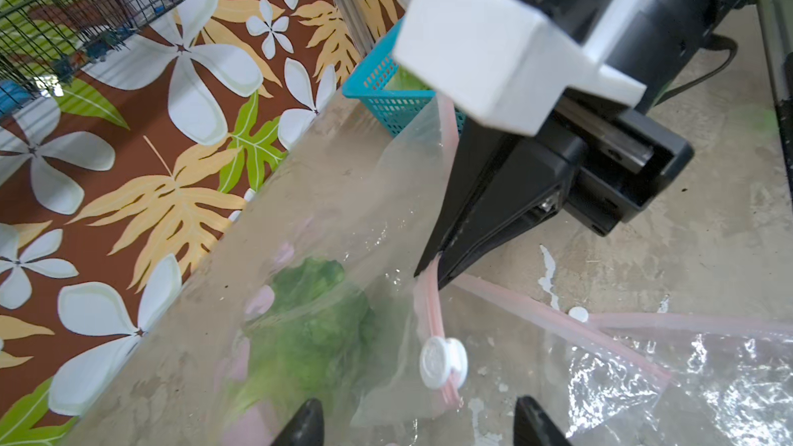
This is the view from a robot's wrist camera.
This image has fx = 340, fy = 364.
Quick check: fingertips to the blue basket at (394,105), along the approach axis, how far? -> That'd be 426 mm.
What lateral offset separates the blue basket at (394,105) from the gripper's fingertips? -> About 36 mm left.
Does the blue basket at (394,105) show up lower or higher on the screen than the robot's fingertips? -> The blue basket at (394,105) is higher in the image.
